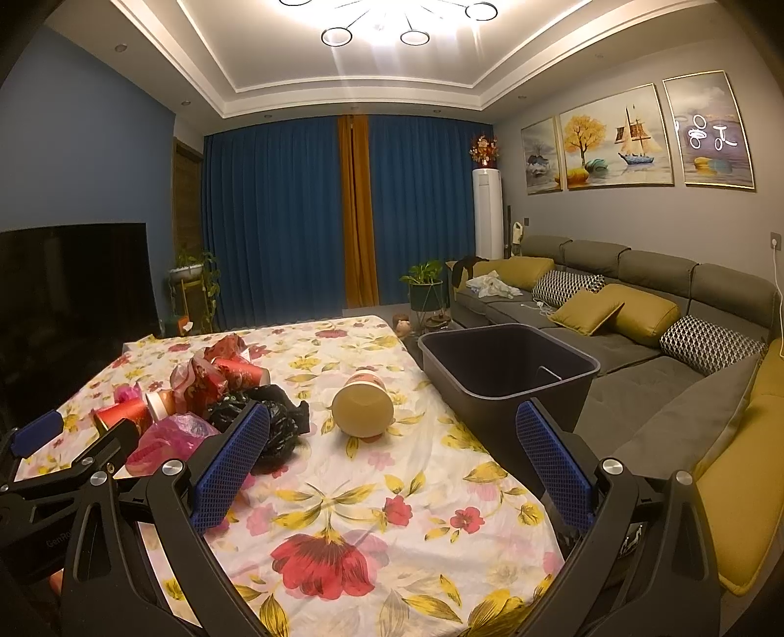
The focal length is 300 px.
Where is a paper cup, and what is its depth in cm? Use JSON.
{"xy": [363, 406], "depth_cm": 33.1}
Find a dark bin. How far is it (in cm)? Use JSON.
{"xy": [509, 378], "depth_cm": 55.6}
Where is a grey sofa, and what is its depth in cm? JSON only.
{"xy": [617, 350], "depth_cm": 126.0}
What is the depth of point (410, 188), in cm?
332.3
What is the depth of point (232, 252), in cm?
308.9
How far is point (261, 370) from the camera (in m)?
0.413
